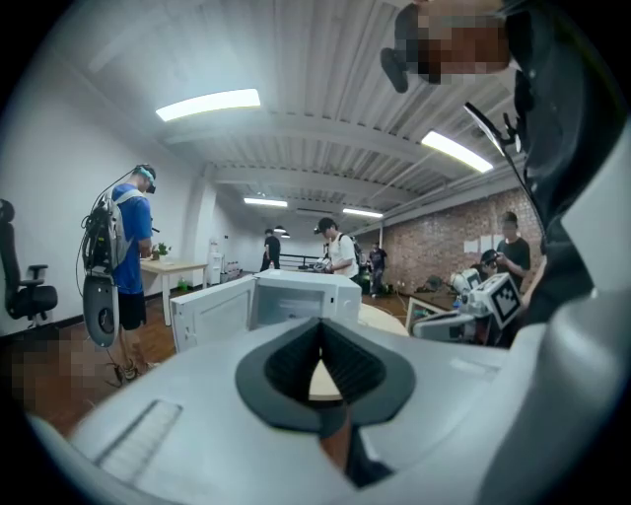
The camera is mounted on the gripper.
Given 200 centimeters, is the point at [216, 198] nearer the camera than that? No
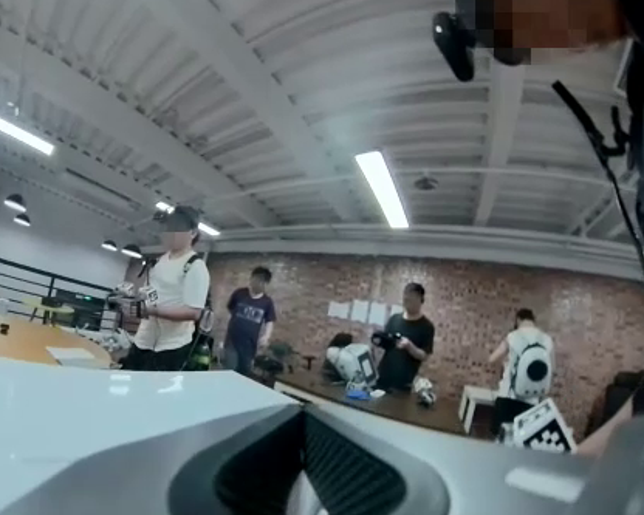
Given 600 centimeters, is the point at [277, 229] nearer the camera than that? Yes
